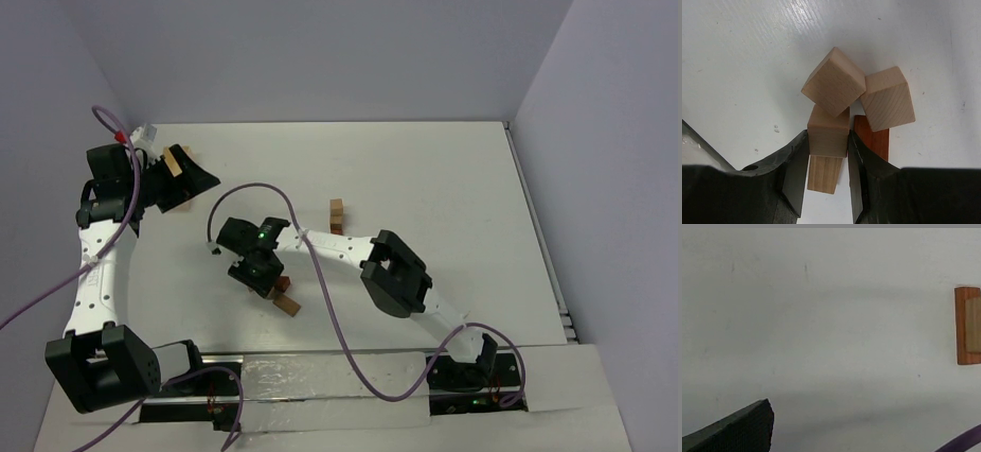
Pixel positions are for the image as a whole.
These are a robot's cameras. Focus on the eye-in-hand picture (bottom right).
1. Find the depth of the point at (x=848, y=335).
The point at (x=848, y=335) sits about 0.41 m away.
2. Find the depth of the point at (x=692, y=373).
The point at (x=692, y=373) sits about 0.34 m away.
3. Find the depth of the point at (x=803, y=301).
The point at (x=803, y=301) sits about 0.39 m away.
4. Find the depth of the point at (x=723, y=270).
The point at (x=723, y=270) sits about 0.36 m away.
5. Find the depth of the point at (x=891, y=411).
The point at (x=891, y=411) sits about 0.43 m away.
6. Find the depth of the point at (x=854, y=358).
The point at (x=854, y=358) sits about 0.41 m away.
